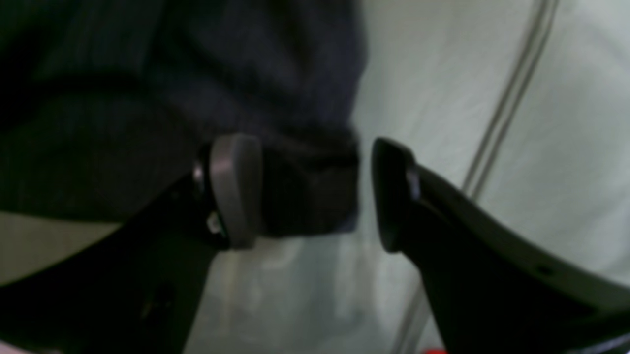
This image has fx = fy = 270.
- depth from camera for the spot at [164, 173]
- Roughly 123 millimetres
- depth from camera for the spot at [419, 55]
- Roughly 134 millimetres
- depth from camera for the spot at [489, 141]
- Roughly 147 millimetres
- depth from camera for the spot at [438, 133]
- Roughly 144 millimetres
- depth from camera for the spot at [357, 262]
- Roughly 158 millimetres
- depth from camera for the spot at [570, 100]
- Roughly 145 millimetres
